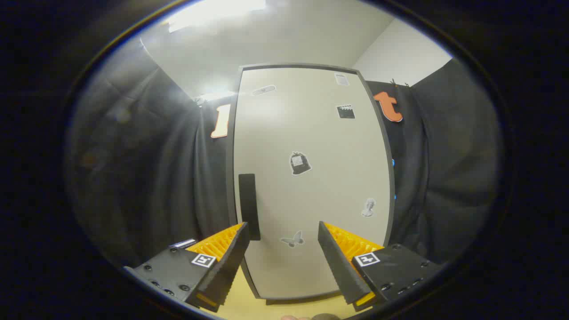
Compute the depth of the surface at (259, 185) in camera coordinates. approximately 24.6cm
What's the z-distance of the dark vertical handle at (249, 206) from the camera? approximately 23.0cm
How far apart are the surface at (258, 262) and the surface at (370, 78) in real space, point to point? approximately 185.1cm
Point to a tall pale shoe cabinet door, then give the depth in cm. (306, 178), 25.1cm
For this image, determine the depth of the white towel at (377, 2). I can't find the white towel in this picture.
